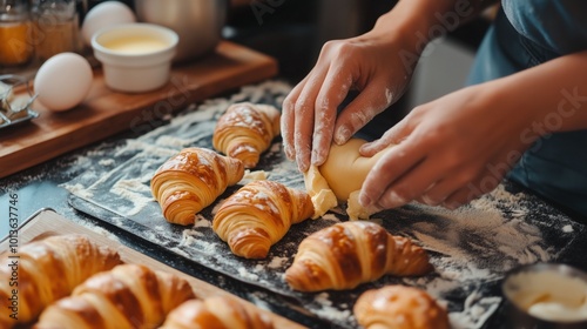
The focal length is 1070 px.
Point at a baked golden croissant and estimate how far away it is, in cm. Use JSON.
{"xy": [352, 257], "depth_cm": 81.8}
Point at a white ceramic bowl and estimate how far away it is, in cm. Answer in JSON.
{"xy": [135, 55], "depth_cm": 108.1}
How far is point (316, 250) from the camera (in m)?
0.822
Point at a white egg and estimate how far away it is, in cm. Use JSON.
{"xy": [63, 81], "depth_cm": 103.1}
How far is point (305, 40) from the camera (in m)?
1.453
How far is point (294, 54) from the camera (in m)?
1.423
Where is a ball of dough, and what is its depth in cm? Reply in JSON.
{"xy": [348, 168], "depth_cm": 91.4}
